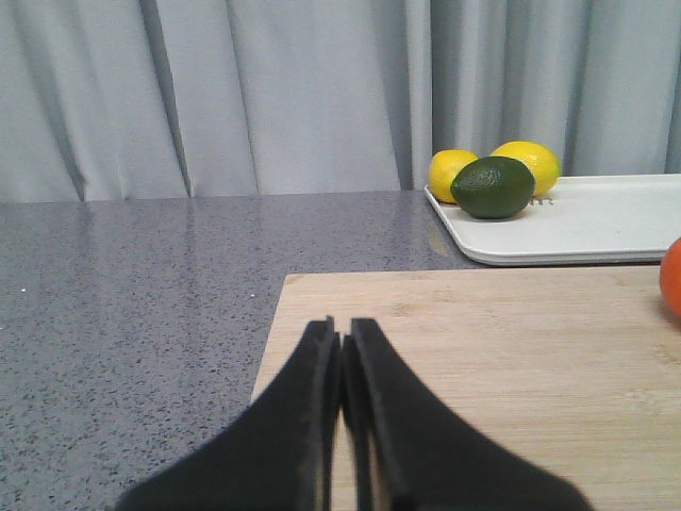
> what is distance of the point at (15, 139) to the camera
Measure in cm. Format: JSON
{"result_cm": 67.3}
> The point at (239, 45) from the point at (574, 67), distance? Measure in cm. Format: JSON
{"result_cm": 43.6}
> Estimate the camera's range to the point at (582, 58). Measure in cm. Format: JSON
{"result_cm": 70.1}
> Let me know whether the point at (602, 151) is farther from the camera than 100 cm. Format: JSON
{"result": false}
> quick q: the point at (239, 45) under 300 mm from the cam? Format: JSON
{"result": false}
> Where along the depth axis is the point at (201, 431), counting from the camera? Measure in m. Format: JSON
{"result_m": 0.255}
